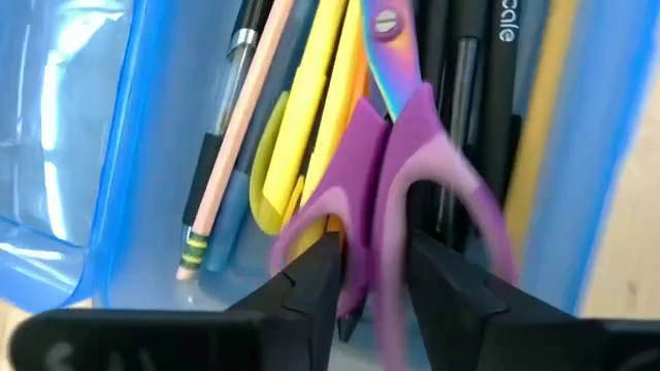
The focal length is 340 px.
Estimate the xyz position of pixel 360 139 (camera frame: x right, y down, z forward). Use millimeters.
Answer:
(8, -14, 93)

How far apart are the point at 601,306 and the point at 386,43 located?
10.8 centimetres

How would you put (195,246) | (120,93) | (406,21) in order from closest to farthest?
(406,21) → (195,246) → (120,93)

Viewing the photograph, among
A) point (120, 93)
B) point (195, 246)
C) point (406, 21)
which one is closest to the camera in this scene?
point (406, 21)

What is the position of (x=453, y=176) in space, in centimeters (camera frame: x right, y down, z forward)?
(3.1, -0.3, 8.5)

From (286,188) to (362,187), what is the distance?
0.097 ft

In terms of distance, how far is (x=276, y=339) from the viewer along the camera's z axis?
41 mm

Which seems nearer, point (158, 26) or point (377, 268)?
point (377, 268)

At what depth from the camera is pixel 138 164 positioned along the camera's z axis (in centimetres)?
14.2

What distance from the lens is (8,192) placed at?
0.158 metres

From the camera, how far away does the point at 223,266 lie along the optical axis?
13.0cm

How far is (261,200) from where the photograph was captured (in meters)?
0.115

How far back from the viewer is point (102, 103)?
0.482 feet

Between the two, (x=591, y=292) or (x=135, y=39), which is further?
(x=135, y=39)

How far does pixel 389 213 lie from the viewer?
0.090m

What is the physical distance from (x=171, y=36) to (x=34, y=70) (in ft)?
0.248

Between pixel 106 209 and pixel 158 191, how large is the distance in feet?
0.088

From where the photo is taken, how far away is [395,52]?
9.2 centimetres

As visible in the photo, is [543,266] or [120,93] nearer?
[543,266]

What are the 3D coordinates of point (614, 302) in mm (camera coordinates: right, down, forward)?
(91, 36, 107)

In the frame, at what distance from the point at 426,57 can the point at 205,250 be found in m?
0.104

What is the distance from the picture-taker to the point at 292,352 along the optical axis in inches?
1.92

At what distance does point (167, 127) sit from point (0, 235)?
0.103 metres
